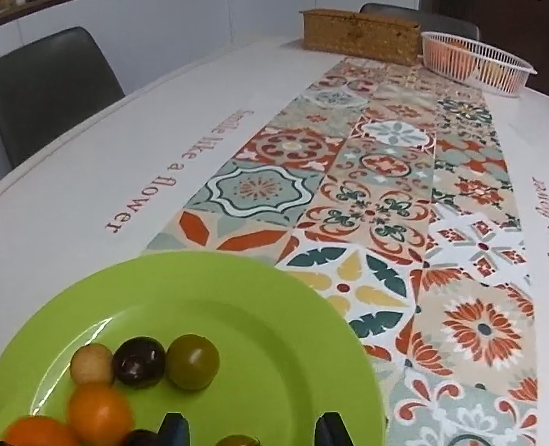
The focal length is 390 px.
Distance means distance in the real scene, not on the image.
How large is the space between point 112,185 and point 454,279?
12.68 inches

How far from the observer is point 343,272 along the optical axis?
0.849ft

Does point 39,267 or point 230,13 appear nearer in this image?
point 39,267

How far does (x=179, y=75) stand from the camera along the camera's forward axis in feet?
2.30

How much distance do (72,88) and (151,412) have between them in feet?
3.23

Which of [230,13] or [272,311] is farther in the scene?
[230,13]

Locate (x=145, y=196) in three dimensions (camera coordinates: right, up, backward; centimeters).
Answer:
(-11.8, 2.9, -34.6)

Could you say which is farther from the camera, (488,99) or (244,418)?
(488,99)

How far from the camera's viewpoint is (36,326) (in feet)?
0.65

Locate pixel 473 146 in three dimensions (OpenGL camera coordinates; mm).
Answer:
(250, 110, -439)

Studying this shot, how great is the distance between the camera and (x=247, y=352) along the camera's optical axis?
0.20 metres

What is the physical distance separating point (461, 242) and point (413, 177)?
9.9 centimetres

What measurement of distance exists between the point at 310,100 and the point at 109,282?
0.41 m

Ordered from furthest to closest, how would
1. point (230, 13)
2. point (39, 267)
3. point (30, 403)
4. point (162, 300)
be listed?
point (230, 13) > point (39, 267) > point (162, 300) > point (30, 403)

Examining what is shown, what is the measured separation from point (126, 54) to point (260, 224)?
1.16 meters

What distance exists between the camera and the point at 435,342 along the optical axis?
0.691ft

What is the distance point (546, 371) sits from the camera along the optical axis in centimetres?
19.0

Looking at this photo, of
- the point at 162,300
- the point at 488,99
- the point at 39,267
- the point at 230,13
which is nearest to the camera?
the point at 162,300

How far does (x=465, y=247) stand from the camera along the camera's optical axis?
282mm

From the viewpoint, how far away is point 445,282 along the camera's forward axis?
0.820 ft

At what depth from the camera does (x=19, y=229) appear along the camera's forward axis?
0.32 meters

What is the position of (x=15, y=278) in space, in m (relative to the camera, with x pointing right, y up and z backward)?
(-0.213, -0.034, -0.266)

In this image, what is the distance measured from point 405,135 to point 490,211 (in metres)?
0.16
